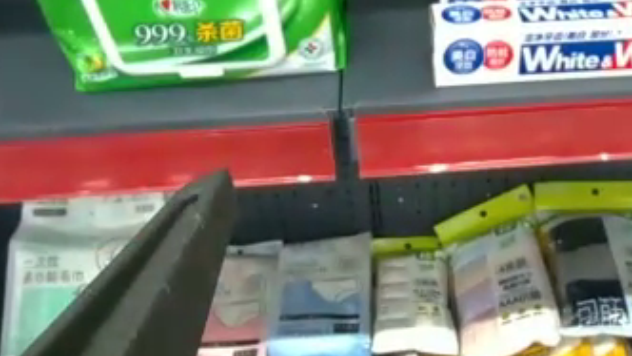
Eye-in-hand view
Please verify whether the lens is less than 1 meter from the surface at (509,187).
Yep.

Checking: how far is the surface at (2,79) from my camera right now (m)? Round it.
Its depth is about 0.49 meters.

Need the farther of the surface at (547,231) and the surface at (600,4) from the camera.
That's the surface at (547,231).

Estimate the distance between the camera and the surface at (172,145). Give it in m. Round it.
0.41 meters or so.

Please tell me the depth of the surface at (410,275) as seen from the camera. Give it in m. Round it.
The camera is 0.75 meters from the surface at (410,275).

